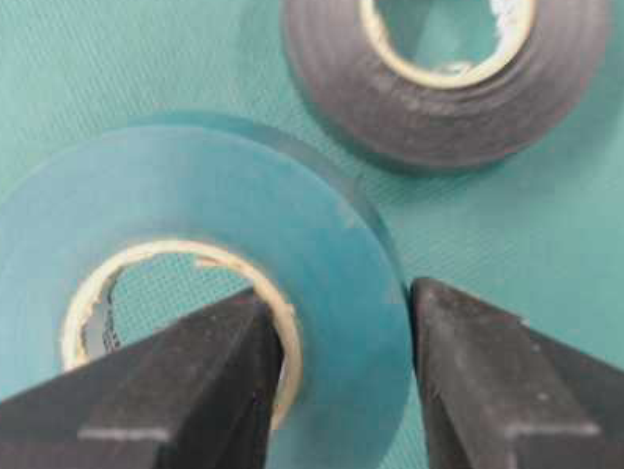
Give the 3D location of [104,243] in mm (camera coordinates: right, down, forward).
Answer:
(-31, 1, 153)

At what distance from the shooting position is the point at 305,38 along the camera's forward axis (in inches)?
8.14

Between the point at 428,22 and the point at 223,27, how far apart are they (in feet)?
0.146

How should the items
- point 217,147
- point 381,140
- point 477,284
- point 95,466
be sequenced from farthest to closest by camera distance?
point 477,284 > point 381,140 > point 217,147 > point 95,466

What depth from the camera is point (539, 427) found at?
0.087 m

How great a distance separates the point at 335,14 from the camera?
20.7cm

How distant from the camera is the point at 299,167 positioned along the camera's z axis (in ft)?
0.488

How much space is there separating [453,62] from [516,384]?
135mm

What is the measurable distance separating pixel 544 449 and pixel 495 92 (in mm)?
135

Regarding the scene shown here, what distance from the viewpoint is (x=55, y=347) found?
0.513ft

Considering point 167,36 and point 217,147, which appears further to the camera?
point 167,36

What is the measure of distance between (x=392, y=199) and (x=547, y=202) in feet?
0.118

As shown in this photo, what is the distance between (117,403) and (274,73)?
139 mm

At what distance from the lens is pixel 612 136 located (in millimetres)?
234

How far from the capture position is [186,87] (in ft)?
0.733

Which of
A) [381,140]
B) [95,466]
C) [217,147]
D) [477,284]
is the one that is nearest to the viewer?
[95,466]

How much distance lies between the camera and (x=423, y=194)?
0.231 m

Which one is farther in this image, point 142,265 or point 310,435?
point 142,265

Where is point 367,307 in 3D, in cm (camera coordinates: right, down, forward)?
(0.8, 1.1, 15.4)

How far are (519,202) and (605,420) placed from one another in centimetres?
14.7

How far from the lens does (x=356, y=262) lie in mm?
153

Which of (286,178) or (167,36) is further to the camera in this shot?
(167,36)

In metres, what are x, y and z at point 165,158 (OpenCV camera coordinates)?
(-0.021, -0.011, 0.149)
